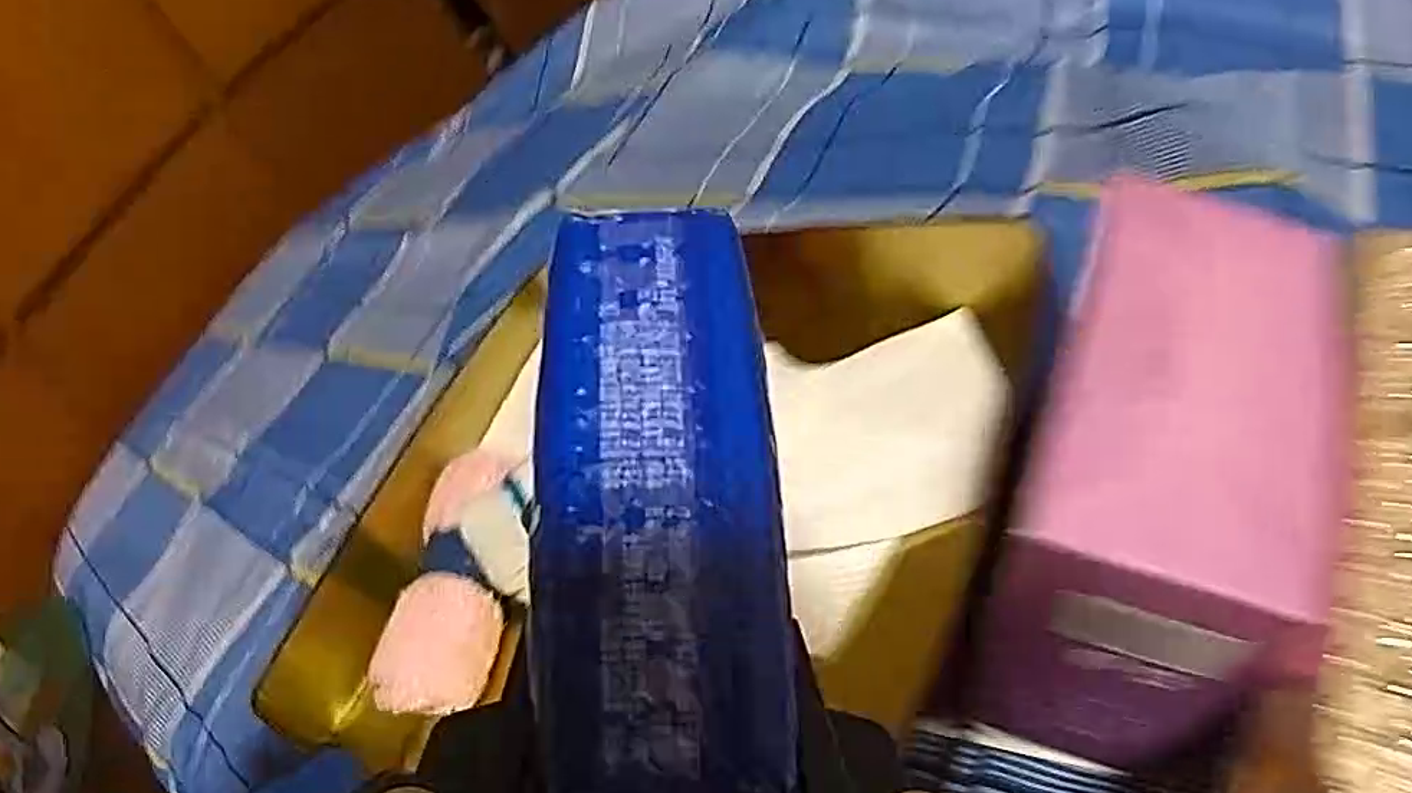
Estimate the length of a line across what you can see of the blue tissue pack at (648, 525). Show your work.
Real size ~ 2.7 cm
Endpoints: (532, 540), (780, 509)
Apparent size = sqrt((780 - 532)**2 + (540 - 509)**2) = 250 px
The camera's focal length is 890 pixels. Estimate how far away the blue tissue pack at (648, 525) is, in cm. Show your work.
Depth = focal length * real size / apparent size = 890 * 2.7 / 250 = 9.6 cm
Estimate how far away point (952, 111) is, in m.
0.461
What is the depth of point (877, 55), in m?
0.560
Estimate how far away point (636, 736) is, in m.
0.084
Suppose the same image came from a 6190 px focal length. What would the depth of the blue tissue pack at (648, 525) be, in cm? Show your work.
Depth = focal length * real size / apparent size = 6190 * 2.7 / 250 = 66.9 cm
